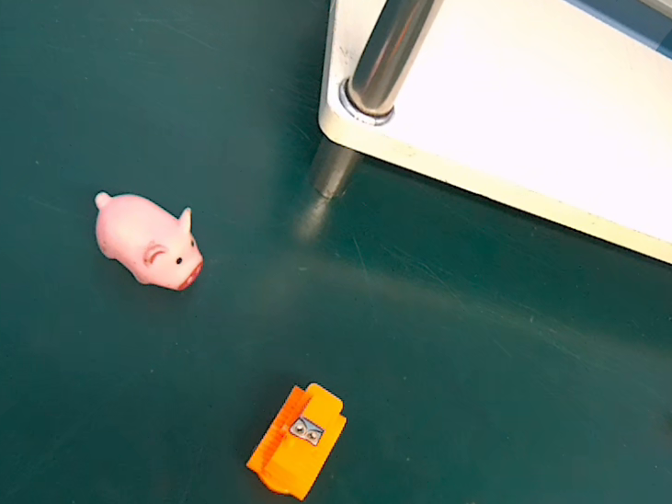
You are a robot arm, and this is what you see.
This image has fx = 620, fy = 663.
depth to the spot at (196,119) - 0.366 m
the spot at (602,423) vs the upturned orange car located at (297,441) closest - the upturned orange car located at (297,441)
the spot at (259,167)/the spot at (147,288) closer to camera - the spot at (147,288)
